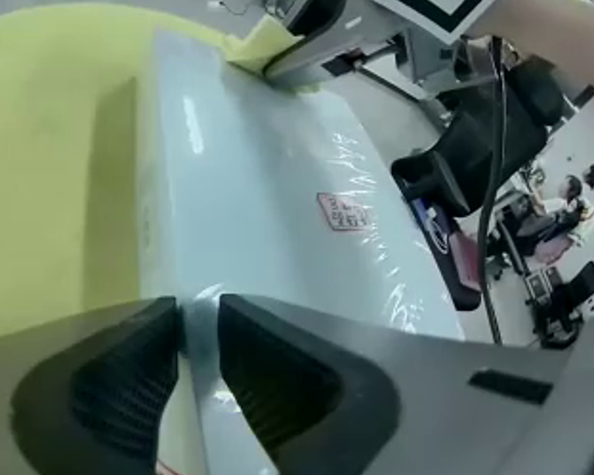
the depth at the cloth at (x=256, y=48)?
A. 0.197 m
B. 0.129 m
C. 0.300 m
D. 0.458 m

A. 0.197 m

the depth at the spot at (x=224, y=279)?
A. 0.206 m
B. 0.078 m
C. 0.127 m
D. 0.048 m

C. 0.127 m

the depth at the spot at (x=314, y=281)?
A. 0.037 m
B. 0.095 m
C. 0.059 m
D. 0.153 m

D. 0.153 m

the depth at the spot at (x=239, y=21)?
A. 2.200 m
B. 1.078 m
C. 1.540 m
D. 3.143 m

A. 2.200 m

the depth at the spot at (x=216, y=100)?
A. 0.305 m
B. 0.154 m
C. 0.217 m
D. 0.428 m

B. 0.154 m

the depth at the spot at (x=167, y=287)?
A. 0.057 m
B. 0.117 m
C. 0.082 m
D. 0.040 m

B. 0.117 m

